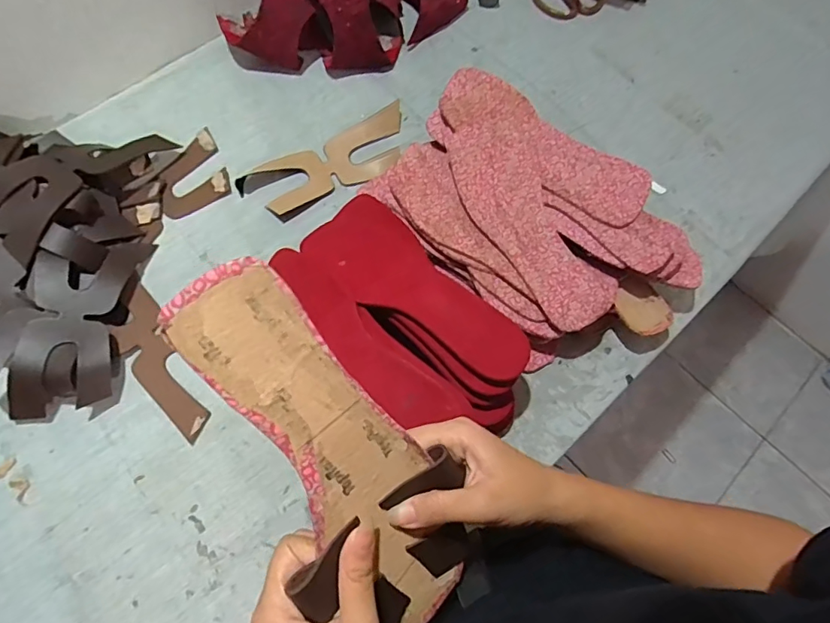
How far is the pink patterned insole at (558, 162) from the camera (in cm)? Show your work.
Edge pixels: (440, 99), (647, 196)
Real span ≈ 23.9 cm
Span in the image = √((647 - 440)² + (196 - 99)²) = 229 px
Focal length ≈ 500 px
Depth = focal length × real span / span in the image = 500 × 23.9 / 229 = 52.2 cm
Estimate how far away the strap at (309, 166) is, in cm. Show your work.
Edge pixels: (241, 194), (402, 117)
Real span ≈ 21.3 cm
Span in the image = √((402 - 241)² + (194 - 117)²) = 178 px
Depth = focal length × real span / span in the image = 500 × 21.3 / 178 = 59.8 cm
